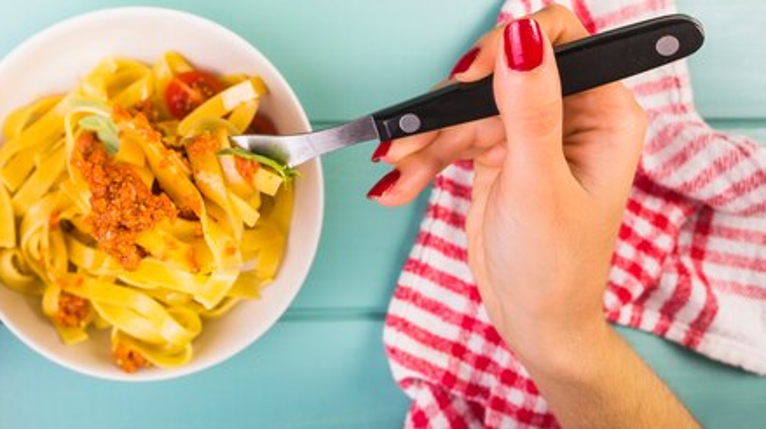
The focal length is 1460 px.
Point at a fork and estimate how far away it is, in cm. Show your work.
Pixel: (478, 95)
Edge pixels: (234, 143), (702, 32)
Apparent span = √((702 − 234)² + (143 − 32)²) = 481 px
True span ≈ 18.4 cm
Depth = focal length × true span / apparent span = 1460 × 18.4 / 481 = 55.9 cm
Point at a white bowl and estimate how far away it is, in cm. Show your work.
Pixel: (61, 74)
Edge pixels: (34, 39), (239, 349)
Apparent span = √((239 − 34)² + (349 − 39)²) = 372 px
True span ≈ 16.6 cm
Depth = focal length × true span / apparent span = 1460 × 16.6 / 372 = 65.2 cm
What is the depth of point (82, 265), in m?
0.66
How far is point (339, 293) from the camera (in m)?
0.70
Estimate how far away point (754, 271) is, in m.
0.70
